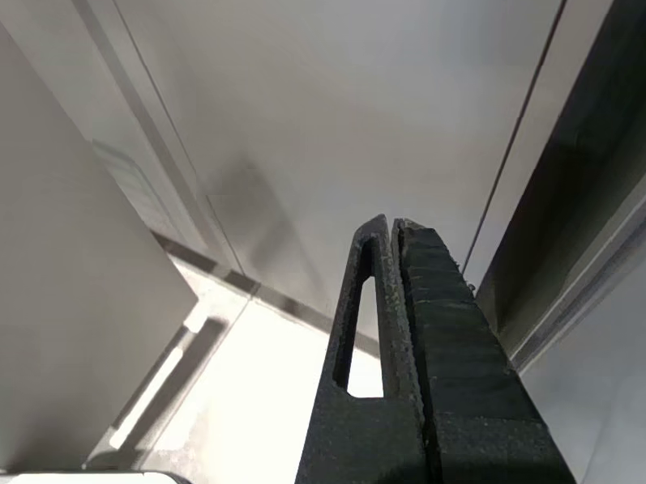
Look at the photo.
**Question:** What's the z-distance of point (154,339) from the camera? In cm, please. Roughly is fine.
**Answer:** 76 cm from the camera.

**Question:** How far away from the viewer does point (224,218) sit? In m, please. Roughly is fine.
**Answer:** Maybe 0.68 m.

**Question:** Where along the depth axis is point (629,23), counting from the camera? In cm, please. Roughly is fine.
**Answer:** 24 cm from the camera.

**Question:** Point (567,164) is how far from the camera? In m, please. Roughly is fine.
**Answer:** It's about 0.32 m away.

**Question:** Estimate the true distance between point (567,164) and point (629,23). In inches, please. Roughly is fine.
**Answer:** Best guess: 4 in.

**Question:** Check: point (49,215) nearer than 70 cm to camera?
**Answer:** yes

